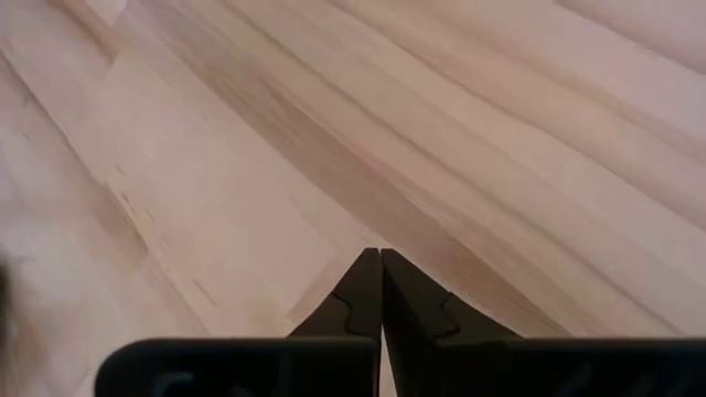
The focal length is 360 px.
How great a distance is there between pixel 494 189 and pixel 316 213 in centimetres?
9.5

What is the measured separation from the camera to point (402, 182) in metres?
0.188

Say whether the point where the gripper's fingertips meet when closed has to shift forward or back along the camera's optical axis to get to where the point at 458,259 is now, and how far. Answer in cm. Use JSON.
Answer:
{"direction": "forward", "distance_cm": 6.4}

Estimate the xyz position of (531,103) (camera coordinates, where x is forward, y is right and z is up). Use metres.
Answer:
(0.170, 0.086, 0.046)

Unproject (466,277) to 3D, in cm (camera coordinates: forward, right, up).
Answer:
(17.1, 5.5, -3.7)

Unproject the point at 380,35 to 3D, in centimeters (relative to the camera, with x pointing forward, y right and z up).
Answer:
(20.4, 1.7, 9.3)

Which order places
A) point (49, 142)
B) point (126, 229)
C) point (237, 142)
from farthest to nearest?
point (49, 142) → point (126, 229) → point (237, 142)

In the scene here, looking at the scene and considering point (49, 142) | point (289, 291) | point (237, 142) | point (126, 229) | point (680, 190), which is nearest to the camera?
point (680, 190)

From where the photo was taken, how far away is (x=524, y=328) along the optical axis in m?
0.159

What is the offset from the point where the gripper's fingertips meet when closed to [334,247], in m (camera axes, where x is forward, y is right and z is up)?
(0.088, -0.019, -0.008)

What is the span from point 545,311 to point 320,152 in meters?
0.138

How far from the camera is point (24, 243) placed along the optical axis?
296 millimetres

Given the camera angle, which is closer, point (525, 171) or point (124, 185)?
point (525, 171)

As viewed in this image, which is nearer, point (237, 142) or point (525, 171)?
point (525, 171)

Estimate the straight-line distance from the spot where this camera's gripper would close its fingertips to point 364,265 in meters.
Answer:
0.018

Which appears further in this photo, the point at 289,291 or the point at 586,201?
the point at 289,291

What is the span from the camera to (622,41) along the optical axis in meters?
0.160

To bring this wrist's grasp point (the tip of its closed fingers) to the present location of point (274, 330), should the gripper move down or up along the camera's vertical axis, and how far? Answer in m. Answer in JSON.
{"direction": "down", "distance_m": 0.056}

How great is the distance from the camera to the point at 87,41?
0.301m

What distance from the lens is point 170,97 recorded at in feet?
0.843

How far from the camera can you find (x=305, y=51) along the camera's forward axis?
0.221 meters

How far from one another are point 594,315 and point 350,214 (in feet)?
0.394

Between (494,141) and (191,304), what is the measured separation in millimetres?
202

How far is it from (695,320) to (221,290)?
0.229 metres

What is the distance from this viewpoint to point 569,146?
0.533 ft

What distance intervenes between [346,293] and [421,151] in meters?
0.126

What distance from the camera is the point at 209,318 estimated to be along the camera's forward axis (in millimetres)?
220
